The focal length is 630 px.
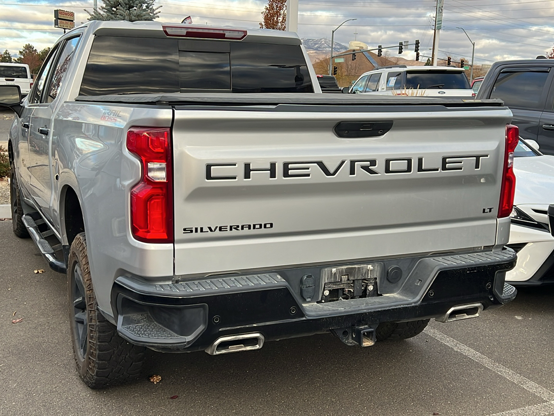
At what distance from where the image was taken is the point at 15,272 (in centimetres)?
553

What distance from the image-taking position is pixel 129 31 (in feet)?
14.5

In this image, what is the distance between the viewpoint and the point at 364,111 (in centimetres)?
288

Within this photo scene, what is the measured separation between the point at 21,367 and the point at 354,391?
1949 millimetres

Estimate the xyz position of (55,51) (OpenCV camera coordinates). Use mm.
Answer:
(-1837, -1301, 5229)

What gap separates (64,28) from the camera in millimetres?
39761

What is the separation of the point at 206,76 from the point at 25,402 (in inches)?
100

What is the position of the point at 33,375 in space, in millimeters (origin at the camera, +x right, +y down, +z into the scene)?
(-1398, 958, 3616)

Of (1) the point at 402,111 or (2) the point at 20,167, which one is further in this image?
(2) the point at 20,167

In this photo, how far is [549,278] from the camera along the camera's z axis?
484 cm

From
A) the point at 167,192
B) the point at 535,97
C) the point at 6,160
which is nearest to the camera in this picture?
the point at 167,192

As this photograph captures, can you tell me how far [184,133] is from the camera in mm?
2554

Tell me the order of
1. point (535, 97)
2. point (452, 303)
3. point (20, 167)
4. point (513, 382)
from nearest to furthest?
point (452, 303) → point (513, 382) → point (20, 167) → point (535, 97)

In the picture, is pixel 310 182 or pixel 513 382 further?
pixel 513 382

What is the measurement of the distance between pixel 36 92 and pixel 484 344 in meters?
4.17

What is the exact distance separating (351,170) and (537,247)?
2.51 m

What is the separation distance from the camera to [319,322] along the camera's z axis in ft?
9.33

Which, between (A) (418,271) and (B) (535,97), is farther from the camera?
(B) (535,97)

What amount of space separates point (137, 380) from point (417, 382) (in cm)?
162

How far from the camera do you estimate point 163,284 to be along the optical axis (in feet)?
8.66

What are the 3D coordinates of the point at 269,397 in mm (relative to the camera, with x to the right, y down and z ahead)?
(-39, 1036, 3474)

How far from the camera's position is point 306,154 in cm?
278

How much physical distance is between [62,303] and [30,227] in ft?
2.38
